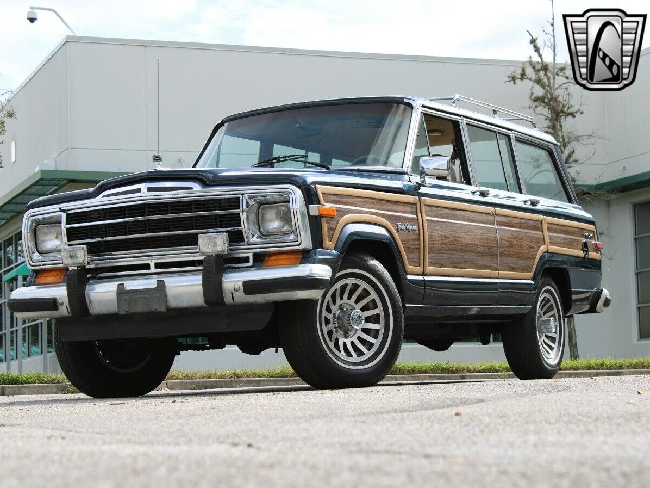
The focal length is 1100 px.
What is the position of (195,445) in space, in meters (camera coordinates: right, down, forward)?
(-0.48, 0.75, 4.10)

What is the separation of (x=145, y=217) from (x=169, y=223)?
18 cm

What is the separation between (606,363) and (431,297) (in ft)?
25.4

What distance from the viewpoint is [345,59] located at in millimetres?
24192

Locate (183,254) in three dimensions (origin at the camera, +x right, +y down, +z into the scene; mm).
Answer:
(-925, 71, 7208)

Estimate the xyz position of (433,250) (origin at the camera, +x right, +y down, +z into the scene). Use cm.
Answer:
(80, 5, 814)

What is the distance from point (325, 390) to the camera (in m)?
7.20

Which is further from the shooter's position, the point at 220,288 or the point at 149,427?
the point at 220,288

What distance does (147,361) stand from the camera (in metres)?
8.66

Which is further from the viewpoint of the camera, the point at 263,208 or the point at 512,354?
the point at 512,354

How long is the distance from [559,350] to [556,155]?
2.11 m

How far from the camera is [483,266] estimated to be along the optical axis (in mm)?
8760

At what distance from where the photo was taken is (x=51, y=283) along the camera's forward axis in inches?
308

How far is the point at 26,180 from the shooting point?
21.8m

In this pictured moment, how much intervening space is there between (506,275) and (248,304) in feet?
9.46

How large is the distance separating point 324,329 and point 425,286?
1152mm

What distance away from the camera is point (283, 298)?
22.3 feet

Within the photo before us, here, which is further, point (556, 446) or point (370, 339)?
point (370, 339)

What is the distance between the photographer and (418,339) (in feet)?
30.3

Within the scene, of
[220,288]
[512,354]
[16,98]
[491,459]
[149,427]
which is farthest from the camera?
[16,98]

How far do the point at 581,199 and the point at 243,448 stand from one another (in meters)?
22.1

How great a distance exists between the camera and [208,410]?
18.8 ft

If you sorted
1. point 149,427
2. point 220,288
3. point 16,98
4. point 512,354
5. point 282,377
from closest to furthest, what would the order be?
1. point 149,427
2. point 220,288
3. point 512,354
4. point 282,377
5. point 16,98
